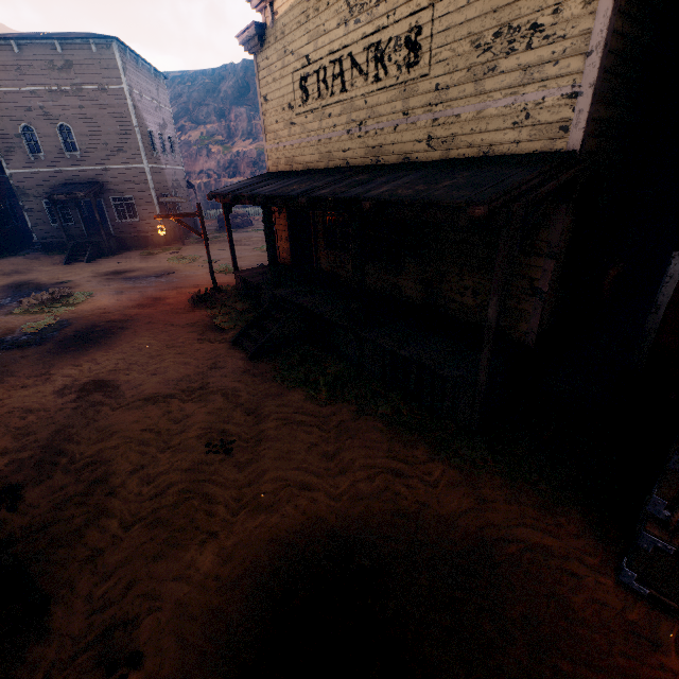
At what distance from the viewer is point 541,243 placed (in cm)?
576

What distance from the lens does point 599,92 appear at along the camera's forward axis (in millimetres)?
4832

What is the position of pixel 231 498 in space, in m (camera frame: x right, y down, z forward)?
(-1.54, 2.27, 4.86)

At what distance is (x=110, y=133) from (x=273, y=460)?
2398cm

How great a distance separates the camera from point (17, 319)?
11805mm

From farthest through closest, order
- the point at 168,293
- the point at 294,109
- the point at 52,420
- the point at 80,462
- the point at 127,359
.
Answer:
1. the point at 168,293
2. the point at 294,109
3. the point at 127,359
4. the point at 52,420
5. the point at 80,462

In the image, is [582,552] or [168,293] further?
[168,293]

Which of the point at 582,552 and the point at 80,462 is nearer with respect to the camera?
the point at 582,552

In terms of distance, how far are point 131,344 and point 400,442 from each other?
8.18 metres

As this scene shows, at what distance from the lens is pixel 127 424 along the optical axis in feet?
21.1

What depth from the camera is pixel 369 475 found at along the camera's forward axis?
5.12 meters

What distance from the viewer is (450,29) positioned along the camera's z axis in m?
5.91

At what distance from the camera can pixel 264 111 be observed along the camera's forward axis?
37.1 ft

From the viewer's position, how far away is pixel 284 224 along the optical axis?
40.8 ft

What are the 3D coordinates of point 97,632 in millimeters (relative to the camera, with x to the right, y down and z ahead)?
(-2474, 2994, 3465)

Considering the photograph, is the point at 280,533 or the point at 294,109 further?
the point at 294,109

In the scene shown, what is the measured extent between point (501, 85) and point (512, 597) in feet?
23.6

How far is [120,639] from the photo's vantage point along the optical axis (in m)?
3.42

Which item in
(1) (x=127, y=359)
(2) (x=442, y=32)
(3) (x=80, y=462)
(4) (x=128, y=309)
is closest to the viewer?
(3) (x=80, y=462)

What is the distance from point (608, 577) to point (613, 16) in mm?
6806

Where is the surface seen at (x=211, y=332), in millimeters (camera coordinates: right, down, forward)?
(-3833, -207, 10180)

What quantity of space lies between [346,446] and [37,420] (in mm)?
6114

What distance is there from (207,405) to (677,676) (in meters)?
7.06
